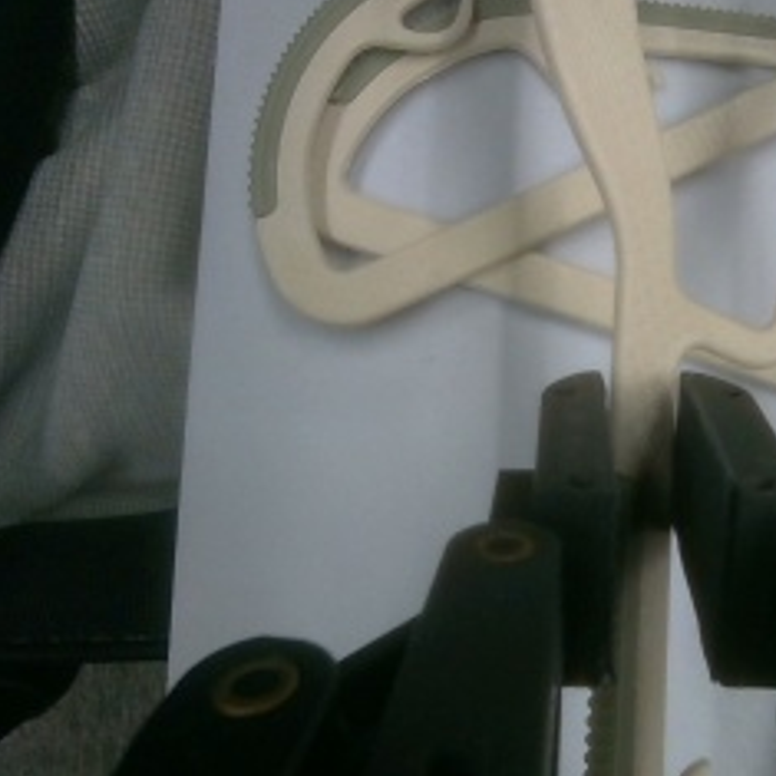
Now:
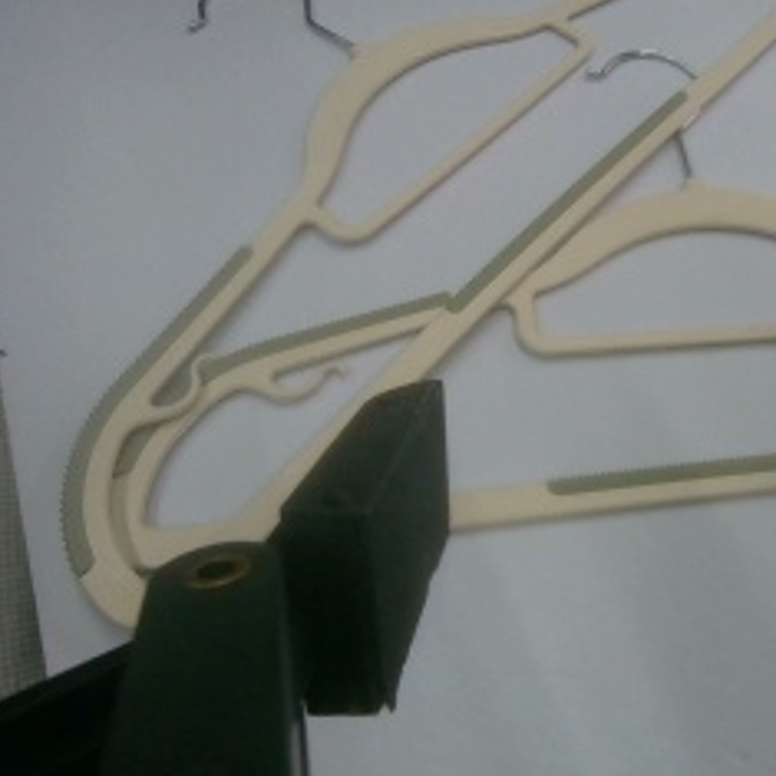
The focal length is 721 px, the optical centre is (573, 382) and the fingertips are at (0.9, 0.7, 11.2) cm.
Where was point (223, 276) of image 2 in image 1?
out of view
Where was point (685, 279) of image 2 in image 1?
out of view
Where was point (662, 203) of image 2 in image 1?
out of view
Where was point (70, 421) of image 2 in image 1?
[298, 4]
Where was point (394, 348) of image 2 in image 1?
[737, 80]
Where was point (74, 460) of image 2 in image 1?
[287, 61]
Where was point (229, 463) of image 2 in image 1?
[469, 147]
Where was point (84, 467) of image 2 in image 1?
[296, 76]
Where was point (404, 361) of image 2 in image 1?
[745, 107]
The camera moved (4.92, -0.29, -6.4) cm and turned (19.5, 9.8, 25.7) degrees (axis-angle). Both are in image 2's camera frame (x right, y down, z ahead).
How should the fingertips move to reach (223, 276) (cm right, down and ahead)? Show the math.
In image 1: out of view, so can't triangulate
Estimated depth ≈ 25.6 cm
Right of the camera = (x − centre x) × depth ÷ focal length = (223 − 573) × 25.6 ÷ 721 = -12.4 cm
Down from the camera = (y − centre y) × depth ÷ focal length = (276 − 382) × 25.6 ÷ 721 = -3.8 cm
Offset = (right, down, depth) − fingertips = (-12.4, -3.8, 25.6) − (0.9, 0.7, 11.2) = (-13.3, -4.5, 14.4) cm
Is that point where the fingertips would close? no
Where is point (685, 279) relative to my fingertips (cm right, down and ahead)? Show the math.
In image 1: out of view, so can't triangulate
Estimated depth ≈ 27.7 cm
Right of the camera = (x − centre x) × depth ÷ focal length = (685 − 573) × 27.7 ÷ 721 = 4.3 cm
Down from the camera = (y − centre y) × depth ÷ focal length = (279 − 382) × 27.7 ÷ 721 = -4.0 cm
Offset = (right, down, depth) − fingertips = (4.3, -4.0, 27.7) − (0.9, 0.7, 11.2) = (3.4, -4.7, 16.5) cm
Is that point where the fingertips would close? no
